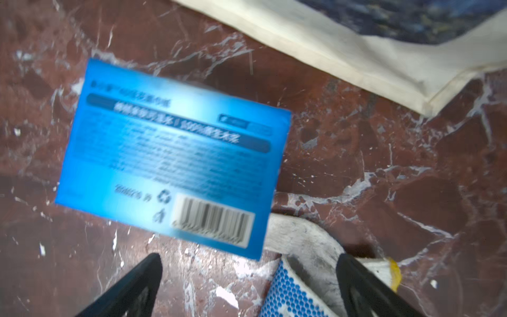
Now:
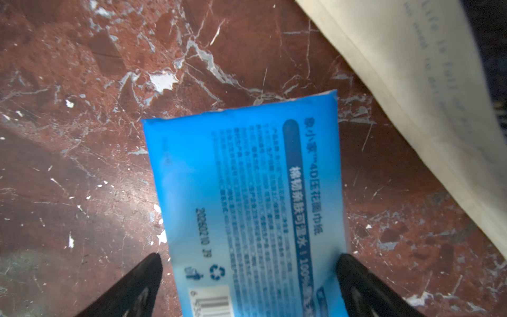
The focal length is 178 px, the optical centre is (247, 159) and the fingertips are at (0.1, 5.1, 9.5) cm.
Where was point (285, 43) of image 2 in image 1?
[161, 23]
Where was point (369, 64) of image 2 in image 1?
[222, 9]
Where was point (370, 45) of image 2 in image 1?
out of view
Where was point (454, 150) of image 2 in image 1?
[318, 42]
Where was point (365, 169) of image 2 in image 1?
[261, 88]
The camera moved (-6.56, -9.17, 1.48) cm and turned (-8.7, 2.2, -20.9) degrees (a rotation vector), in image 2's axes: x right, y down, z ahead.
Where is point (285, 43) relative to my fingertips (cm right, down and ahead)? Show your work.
Same point in image 1: (161, 23)
Lens distortion: small
Without the rotation = (161, 23) rotated by (8.7, -2.2, 20.9) degrees = (208, -57)
Shift in y = -57 - 43 = -100 px
Pixels from centre = -57 - 159 = -216 px
Depth = (focal length × move down - pixels from centre × move ahead) / shift = (178 × (-9.17) - (-216) × 1.48) / (-100) = (-1632.26 - (-319.68)) / (-100) = -1312.58 / (-100) = 13.1 cm
Right of the camera ≈ 2.8 cm
Down from the camera ≈ -7.9 cm
Offset = (right, down, depth) - fingertips = (2.8, -7.9, 13.1) - (0.1, 5.1, 9.5) = (2.7, -13.0, 3.6) cm
Would closing now pinch that exact spot? no
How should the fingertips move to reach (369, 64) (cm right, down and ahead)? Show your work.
Same point in image 1: (222, 9)
Lens distortion: small
Without the rotation = (222, 9) rotated by (8.7, -2.2, 20.9) degrees = (280, -44)
Shift in y = -44 - 64 = -108 px
Pixels from centre = -44 - 159 = -203 px
Depth = (focal length × move down - pixels from centre × move ahead) / shift = (178 × (-9.17) - (-203) × 1.48) / (-108) = (-1632.26 - (-300.44)) / (-108) = -1331.82 / (-108) = 12.3 cm
Right of the camera ≈ 8.5 cm
Down from the camera ≈ -6.1 cm
Offset = (right, down, depth) - fingertips = (8.5, -6.1, 12.3) - (0.1, 5.1, 9.5) = (8.4, -11.2, 2.8) cm
Would closing now pinch that exact spot? no
